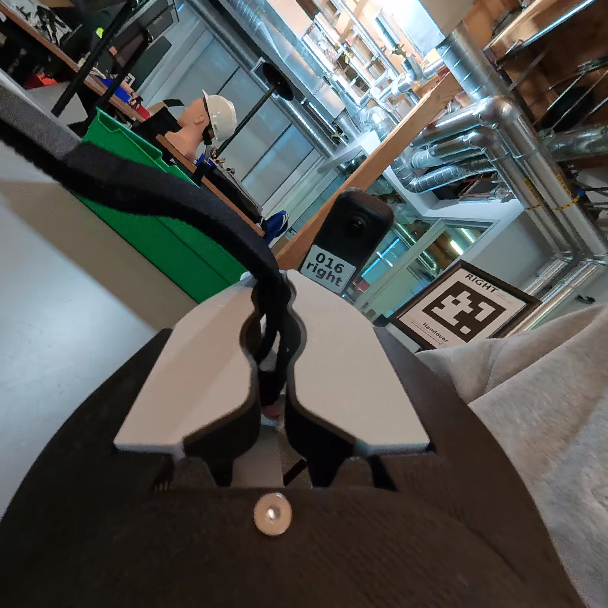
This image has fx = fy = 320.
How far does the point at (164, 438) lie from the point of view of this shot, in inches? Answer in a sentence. The picture puts the point at (164, 438) at a depth of 2.5 inches.
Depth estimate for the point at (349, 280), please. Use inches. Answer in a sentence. From the lens, the point at (349, 280) is about 10.4 inches away.
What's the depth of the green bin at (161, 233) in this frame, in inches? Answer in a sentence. The green bin at (161, 233) has a depth from the camera of 15.4 inches.
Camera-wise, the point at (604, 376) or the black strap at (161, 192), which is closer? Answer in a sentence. Depth-wise, of the point at (604, 376) and the black strap at (161, 192), the nearer is the black strap at (161, 192).
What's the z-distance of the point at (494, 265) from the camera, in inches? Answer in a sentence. The estimated depth of the point at (494, 265) from the camera is 125.3 inches.
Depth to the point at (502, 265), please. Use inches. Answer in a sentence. The camera is separated from the point at (502, 265) by 125.5 inches.
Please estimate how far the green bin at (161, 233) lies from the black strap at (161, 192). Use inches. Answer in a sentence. The 3D distance between the green bin at (161, 233) and the black strap at (161, 192) comes to 13.4 inches.
